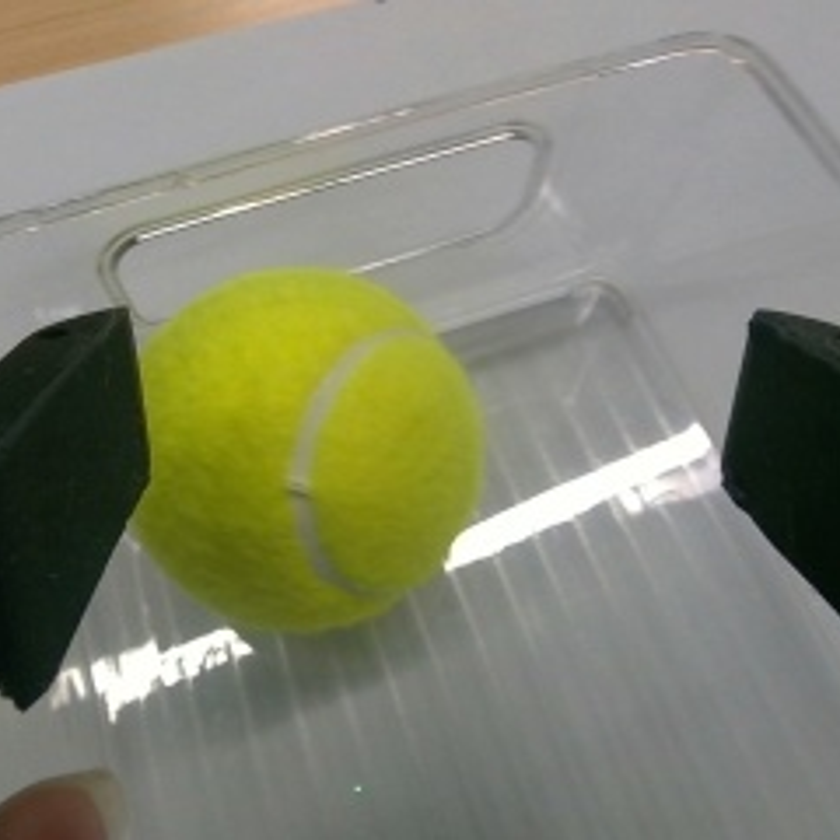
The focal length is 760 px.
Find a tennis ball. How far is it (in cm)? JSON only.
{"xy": [313, 414], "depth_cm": 11.9}
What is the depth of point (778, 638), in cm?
16.3
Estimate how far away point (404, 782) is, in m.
0.149
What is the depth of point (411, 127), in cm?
22.2
